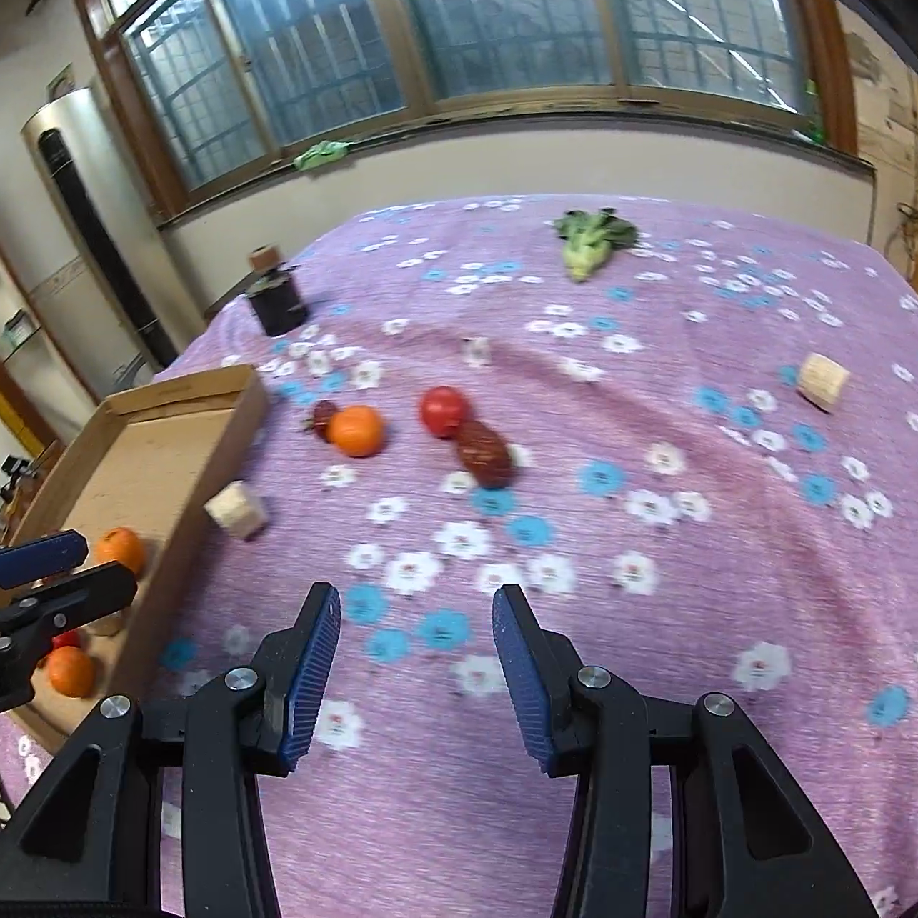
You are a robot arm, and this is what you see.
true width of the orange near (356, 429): 3.6 centimetres
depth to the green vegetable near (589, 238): 35.9 centimetres
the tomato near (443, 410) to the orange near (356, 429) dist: 5.3 centimetres
